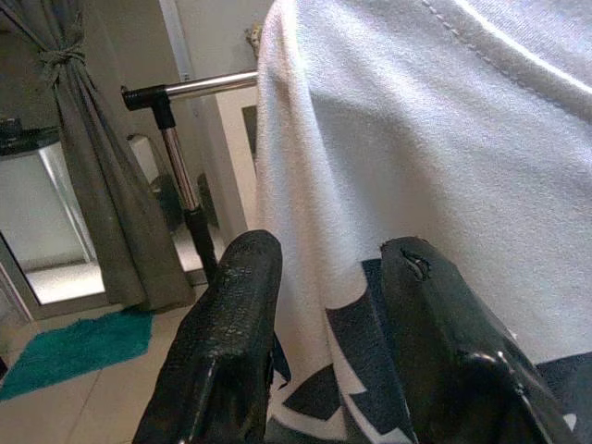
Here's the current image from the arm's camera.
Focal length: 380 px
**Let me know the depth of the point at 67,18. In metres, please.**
Its depth is about 1.068 m.

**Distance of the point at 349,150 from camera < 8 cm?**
Nope.

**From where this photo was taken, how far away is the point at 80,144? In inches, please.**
43.3 in, roughly.

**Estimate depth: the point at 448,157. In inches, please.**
Its depth is about 3.7 in.

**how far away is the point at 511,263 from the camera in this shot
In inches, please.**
Around 3.7 in.

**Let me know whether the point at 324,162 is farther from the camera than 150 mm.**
Nope.

